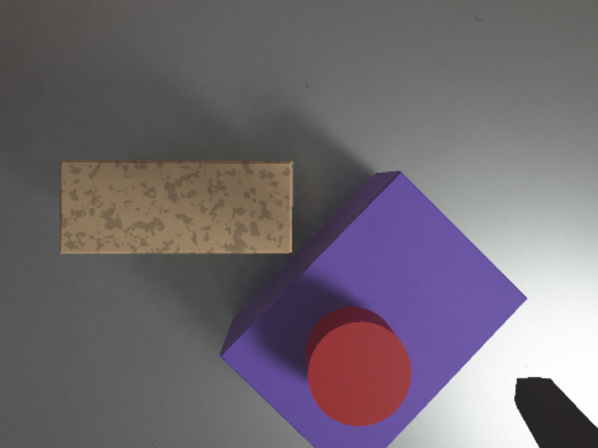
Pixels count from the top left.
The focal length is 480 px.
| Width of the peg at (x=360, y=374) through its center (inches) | 1.1 inches |
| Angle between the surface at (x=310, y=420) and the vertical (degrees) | 90 degrees |
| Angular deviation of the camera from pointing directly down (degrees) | 5 degrees |
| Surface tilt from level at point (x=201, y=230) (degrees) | 0 degrees |
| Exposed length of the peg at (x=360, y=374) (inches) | 0.6 inches |
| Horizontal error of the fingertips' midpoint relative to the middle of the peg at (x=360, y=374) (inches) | 1.1 inches |
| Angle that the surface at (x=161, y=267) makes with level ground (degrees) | 0 degrees |
